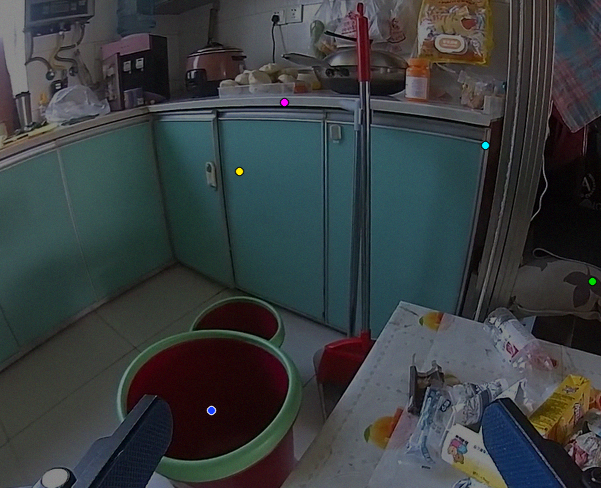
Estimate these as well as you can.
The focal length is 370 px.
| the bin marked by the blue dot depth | 57.9 centimeters. |
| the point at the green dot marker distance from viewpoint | 63.6 centimeters. |
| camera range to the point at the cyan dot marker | 72.5 centimeters. |
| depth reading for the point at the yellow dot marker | 121.0 centimeters. |
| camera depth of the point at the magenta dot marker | 97.4 centimeters. |
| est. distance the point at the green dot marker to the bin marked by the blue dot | 83.8 centimeters. |
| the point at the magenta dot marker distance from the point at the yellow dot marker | 31.9 centimeters. |
